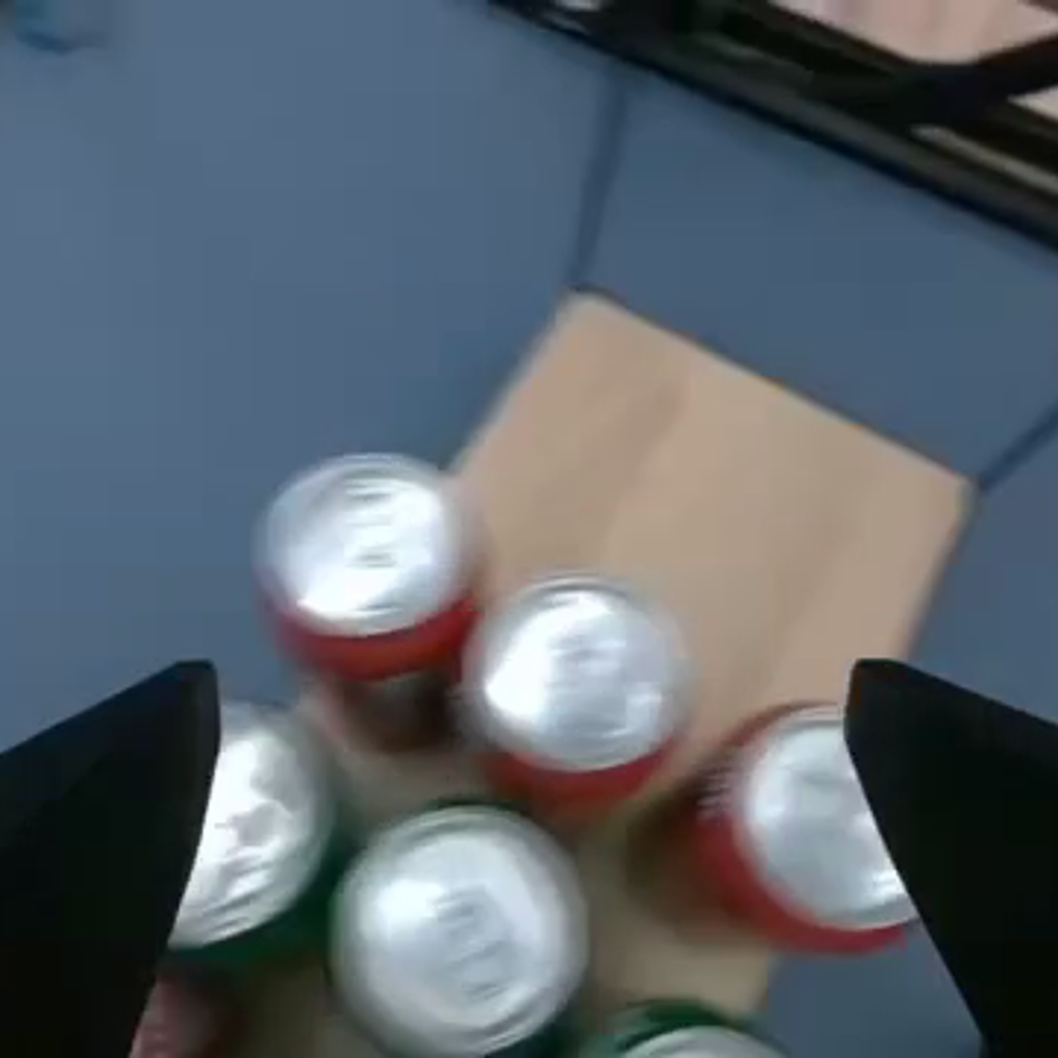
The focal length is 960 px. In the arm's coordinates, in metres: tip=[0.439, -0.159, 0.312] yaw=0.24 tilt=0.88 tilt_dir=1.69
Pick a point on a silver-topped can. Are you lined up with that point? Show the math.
Silver-topped can: pixel (271, 841)
Where the gripper would land if it went straight down: (409, 906)
Offset right in the picture ≈ -0.034 m
Offset up in the picture ≈ 0.014 m
Picture right, in the arm's axes = (cos(yaw), sin(yaw)) = (cos(0.24), sin(0.24)) = (0.971, 0.238)
Picture up, in the arm's axes = (-sin(yaw), cos(yaw)) = (-0.238, 0.971)
Move = offset right × picture right + offset up × picture up = -0.034 × (0.971, 0.238) + 0.014 × (-0.238, 0.971) = (-0.036, 0.006) m
New position = tip + move = (0.439, -0.159) + (-0.036, 0.006) = (0.403, -0.153) m
Distance to move = √((-0.036)² + 0.006²) = 0.036 m
Lined up (within 0.02 m)? 0.036 ≥ 0.02, so no
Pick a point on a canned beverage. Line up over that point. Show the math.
Canned beverage: pixel (459, 912)
Where the gripper would land if it went straight down: (409, 906)
Offset right in the picture ≈ 0.013 m
Offset up in the picture ≈ -0.001 m
Picture right, in the arm's axes = (cos(yaw), sin(yaw)) = (cos(0.24), sin(0.24)) = (0.971, 0.238)
Picture up, in the arm's axes = (-sin(yaw), cos(yaw)) = (-0.238, 0.971)
Move = offset right × picture right + offset up × picture up = 0.013 × (0.971, 0.238) + (-0.001) × (-0.238, 0.971) = (0.013, 0.002) m
New position = tip + move = (0.439, -0.159) + (0.013, 0.002) = (0.452, -0.157) m
Distance to move = √(0.013² + 0.002²) = 0.013 m
Lined up before the move (within 0.02 m)? 0.013 < 0.02, so yes
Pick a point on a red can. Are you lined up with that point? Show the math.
Red can: pixel (577, 671)
Where the gripper would land if it went straight down: (409, 906)
Offset right in the picture ≈ 0.044 m
Offset up in the picture ≈ 0.060 m
Picture right, in the arm's axes = (cos(yaw), sin(yaw)) = (cos(0.24), sin(0.24)) = (0.971, 0.238)
Picture up, in the arm's axes = (-sin(yaw), cos(yaw)) = (-0.238, 0.971)
Move = offset right × picture right + offset up × picture up = 0.044 × (0.971, 0.238) + 0.060 × (-0.238, 0.971) = (0.028, 0.069) m
New position = tip + move = (0.439, -0.159) + (0.028, 0.069) = (0.467, -0.090) m
Distance to move = √(0.028² + 0.069²) = 0.074 m
Lined up (within 0.02 m)? 0.074 ≥ 0.02, so no
